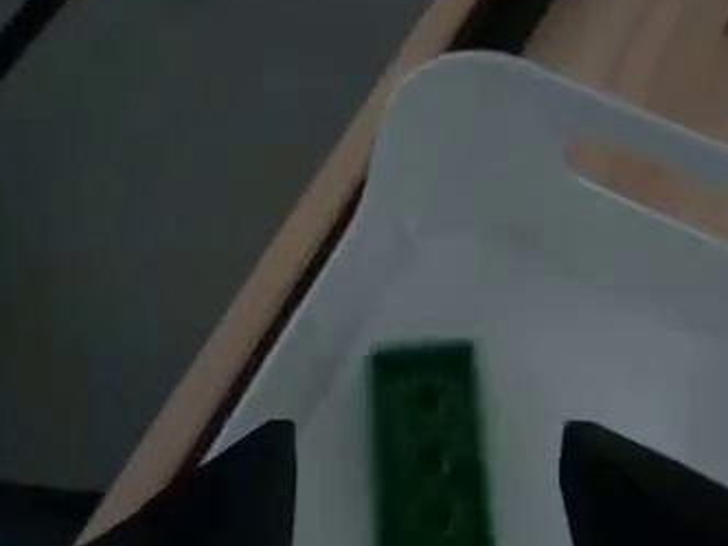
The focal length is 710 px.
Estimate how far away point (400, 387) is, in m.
0.192
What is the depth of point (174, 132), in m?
1.252
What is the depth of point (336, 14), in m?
1.312
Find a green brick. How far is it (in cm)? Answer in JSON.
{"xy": [428, 459], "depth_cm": 18.6}
